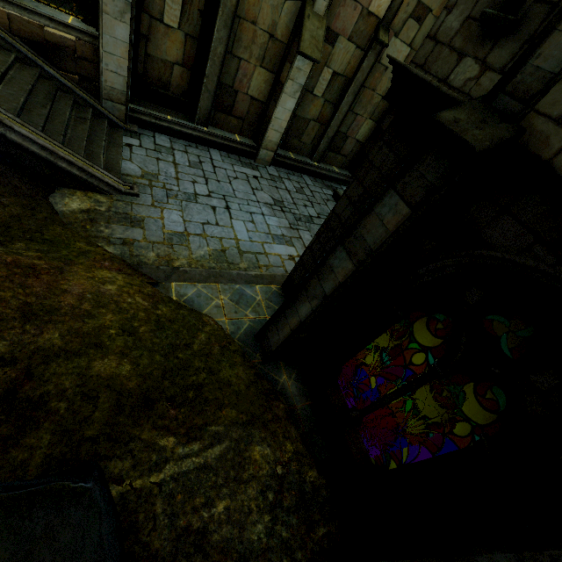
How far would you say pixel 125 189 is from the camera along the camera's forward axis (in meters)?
7.96

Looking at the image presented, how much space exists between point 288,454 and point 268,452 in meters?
0.36

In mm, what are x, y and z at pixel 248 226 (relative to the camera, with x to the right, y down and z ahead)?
(-1085, -1829, 9516)

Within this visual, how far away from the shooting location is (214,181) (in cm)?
1048

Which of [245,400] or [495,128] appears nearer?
[495,128]

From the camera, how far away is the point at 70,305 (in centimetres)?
450

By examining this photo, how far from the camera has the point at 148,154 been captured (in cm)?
977

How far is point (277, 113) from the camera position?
38.1 feet

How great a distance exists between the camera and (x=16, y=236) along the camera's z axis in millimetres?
5340

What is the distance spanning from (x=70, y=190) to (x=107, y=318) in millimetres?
4713

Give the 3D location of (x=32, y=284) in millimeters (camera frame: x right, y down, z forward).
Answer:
(-3928, 62, 4434)

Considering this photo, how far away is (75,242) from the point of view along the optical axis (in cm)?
609

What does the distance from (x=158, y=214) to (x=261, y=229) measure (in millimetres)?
3289

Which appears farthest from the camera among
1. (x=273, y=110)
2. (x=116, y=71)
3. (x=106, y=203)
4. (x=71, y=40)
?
(x=273, y=110)

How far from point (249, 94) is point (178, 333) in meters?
10.8

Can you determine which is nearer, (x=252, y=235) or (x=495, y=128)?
(x=495, y=128)

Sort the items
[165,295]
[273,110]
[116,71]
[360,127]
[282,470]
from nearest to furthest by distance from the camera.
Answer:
[282,470]
[165,295]
[116,71]
[273,110]
[360,127]

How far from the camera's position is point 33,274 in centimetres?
458

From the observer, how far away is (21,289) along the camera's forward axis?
426 centimetres

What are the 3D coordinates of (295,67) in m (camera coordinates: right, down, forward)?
(0.54, -8.00, 10.51)

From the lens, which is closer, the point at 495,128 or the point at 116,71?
the point at 495,128

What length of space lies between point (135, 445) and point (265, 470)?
194 centimetres

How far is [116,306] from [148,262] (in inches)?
81.4
